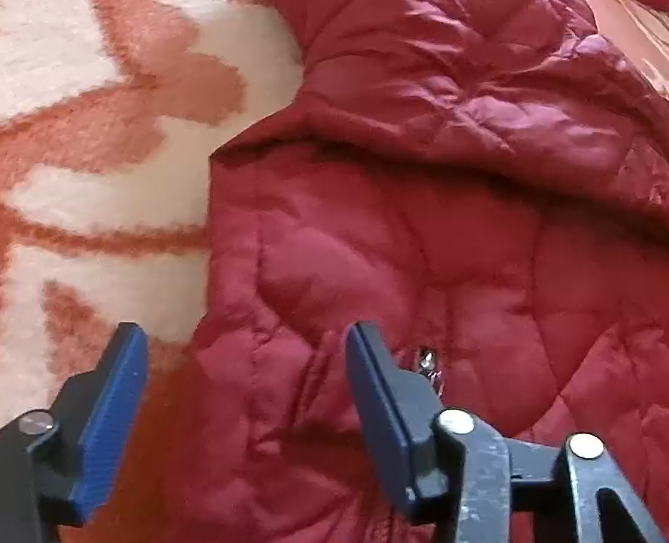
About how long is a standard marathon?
About 42.2 kilometres.
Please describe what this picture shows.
A dark red quilted garment with a zipper lies on a cream and orange-brown patterned fabric, with the gripper's black and blue fingers in front of it.
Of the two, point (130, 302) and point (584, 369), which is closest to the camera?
Point (130, 302)
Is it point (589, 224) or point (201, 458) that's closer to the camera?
Point (201, 458)
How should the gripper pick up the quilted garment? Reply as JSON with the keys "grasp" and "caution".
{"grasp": "pinch a fold of the padded fabric and lift slowly", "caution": "avoid pulling on the zipper or catching the cloth underneath"}
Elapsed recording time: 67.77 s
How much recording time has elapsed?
The elapsed recording time is 67.77 seconds.
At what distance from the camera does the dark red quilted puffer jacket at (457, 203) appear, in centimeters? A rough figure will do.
21 centimeters
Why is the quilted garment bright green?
It isn't green; it's dark red.
